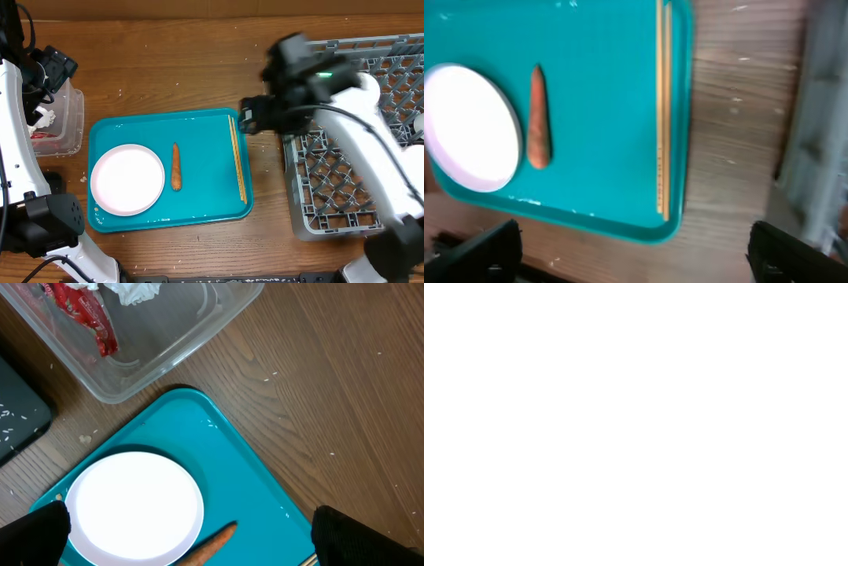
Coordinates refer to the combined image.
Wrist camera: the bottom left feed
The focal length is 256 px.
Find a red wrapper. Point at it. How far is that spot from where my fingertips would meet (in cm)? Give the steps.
Where the fingertips would meet: pixel (189, 515), depth ≈ 9.5 cm
Red wrapper: pixel (85, 315), depth ≈ 26.2 cm
Forward = object depth − fingertip depth = 26.2 − 9.5 = 16.7 cm
Right of the fingertips ≈ -10.9 cm
Down from the fingertips ≈ -14.8 cm
Straight-line distance = √(forward² + right² + down²) = √(16.7² + (-10.9)² + (-14.8)²) = 24.8 cm
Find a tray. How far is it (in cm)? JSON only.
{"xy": [254, 472], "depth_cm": 37.9}
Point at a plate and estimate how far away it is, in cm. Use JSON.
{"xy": [134, 507], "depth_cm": 35.6}
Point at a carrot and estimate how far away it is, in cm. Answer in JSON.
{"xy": [211, 544], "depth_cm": 38.2}
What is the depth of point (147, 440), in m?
0.343
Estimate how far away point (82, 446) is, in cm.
33.5
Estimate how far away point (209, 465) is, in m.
0.366
